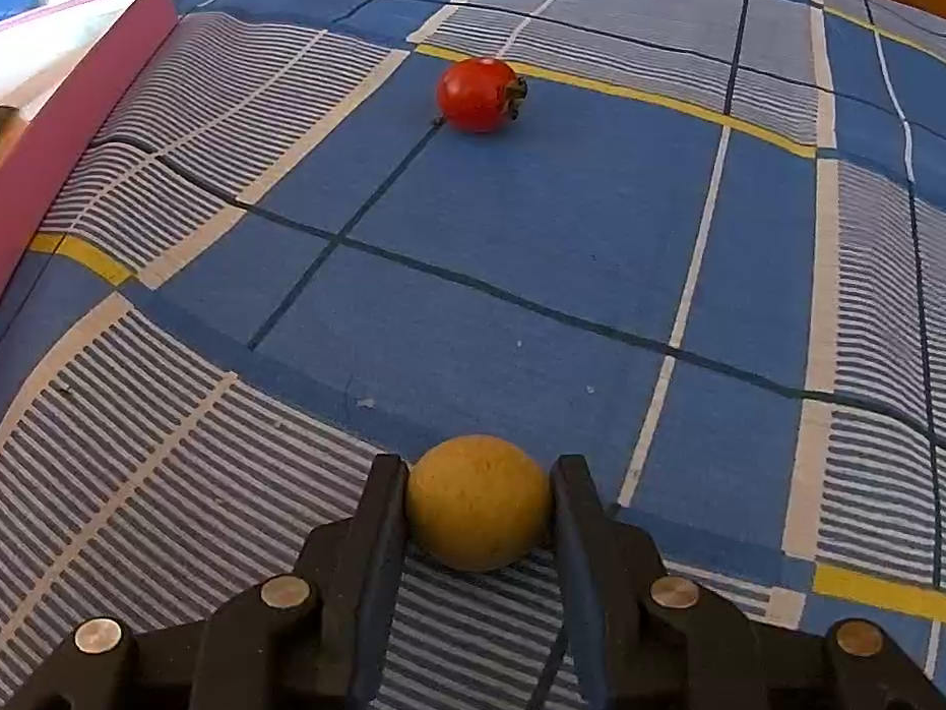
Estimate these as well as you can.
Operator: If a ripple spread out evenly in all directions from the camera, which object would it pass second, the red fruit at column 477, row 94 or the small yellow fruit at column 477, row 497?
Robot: The red fruit
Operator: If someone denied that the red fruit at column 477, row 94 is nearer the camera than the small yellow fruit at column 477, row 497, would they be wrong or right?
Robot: Right
